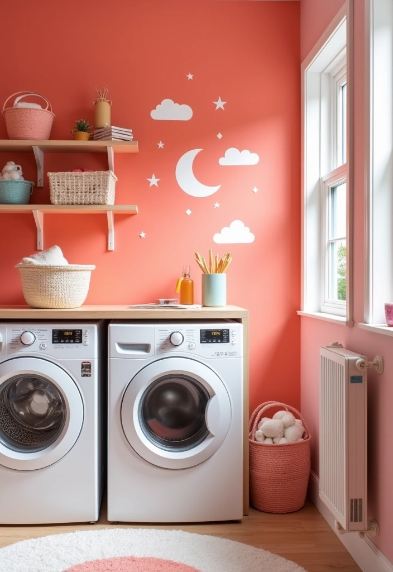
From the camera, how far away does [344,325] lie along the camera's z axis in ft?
6.90

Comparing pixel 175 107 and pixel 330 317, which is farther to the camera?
pixel 175 107

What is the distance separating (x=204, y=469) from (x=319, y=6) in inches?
88.6

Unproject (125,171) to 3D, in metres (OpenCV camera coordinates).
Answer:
(-0.38, -0.62, 2.76)

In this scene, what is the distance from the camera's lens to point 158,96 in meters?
2.76

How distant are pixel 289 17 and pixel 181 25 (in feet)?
1.96

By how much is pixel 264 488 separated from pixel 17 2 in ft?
9.17

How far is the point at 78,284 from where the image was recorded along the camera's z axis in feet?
7.72

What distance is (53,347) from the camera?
2215 millimetres

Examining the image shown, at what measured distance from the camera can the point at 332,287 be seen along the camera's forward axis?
260 centimetres

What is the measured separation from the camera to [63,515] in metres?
2.21

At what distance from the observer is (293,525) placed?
225 centimetres

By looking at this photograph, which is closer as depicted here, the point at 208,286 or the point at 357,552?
the point at 357,552

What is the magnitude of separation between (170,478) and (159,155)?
1657 mm

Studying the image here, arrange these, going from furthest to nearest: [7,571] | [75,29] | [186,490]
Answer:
1. [75,29]
2. [186,490]
3. [7,571]

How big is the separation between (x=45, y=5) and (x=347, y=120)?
1790 millimetres

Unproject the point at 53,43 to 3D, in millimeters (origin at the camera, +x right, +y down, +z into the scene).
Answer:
(-768, -1303, 2727)

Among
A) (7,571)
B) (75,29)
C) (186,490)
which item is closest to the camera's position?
(7,571)

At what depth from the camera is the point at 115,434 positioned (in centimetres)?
222

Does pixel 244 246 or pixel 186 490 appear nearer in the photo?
pixel 186 490

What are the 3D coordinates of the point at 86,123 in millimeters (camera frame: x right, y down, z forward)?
(-571, -844, 2625)

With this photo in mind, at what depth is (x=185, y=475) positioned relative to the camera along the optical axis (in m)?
2.23

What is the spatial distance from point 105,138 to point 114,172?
0.22 metres
